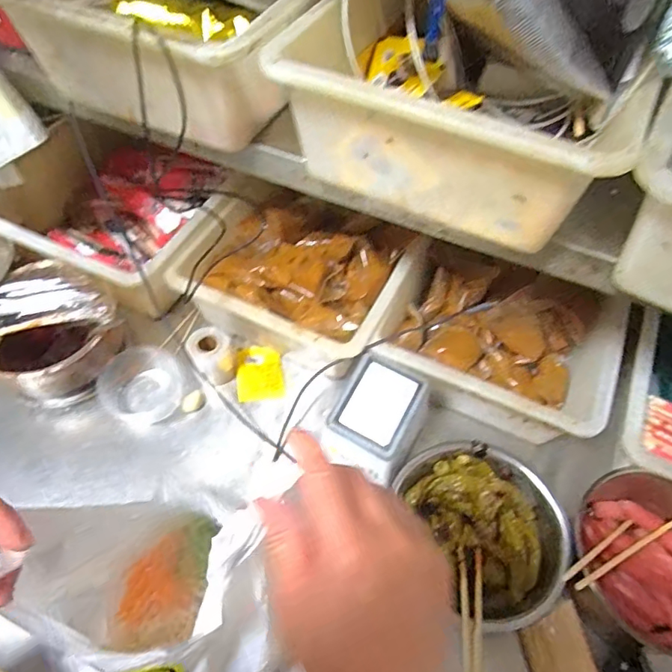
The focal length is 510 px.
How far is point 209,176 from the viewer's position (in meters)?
0.882

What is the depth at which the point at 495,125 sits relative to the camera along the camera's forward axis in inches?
13.09

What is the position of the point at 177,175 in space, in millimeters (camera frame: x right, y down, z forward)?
(-273, -277, 877)

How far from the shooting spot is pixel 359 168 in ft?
1.428

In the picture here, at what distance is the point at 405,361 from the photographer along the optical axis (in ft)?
1.936

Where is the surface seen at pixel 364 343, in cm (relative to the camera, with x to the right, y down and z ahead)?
(3.3, 0.8, 59.5)

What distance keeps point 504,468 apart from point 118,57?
55.6cm

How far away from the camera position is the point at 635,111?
0.352 m

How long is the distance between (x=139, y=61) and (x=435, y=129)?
0.844 ft

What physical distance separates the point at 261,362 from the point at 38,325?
0.276m

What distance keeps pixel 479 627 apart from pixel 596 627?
14.5cm

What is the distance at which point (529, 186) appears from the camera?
36.4 centimetres

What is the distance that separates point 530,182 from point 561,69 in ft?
0.368

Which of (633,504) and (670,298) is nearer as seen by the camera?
(670,298)

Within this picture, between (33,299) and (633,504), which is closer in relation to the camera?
(633,504)

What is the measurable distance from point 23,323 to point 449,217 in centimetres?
51.2

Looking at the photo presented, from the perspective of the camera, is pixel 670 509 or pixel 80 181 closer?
pixel 670 509

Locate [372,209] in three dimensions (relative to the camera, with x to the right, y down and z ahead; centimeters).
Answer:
(3.5, -12.3, 49.6)

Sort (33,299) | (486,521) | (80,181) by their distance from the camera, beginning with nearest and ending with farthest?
(486,521), (33,299), (80,181)

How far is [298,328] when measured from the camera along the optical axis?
59.4 centimetres

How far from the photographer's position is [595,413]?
1.812 feet

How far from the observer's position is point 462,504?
574 mm

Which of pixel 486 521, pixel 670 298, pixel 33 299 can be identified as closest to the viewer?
pixel 670 298
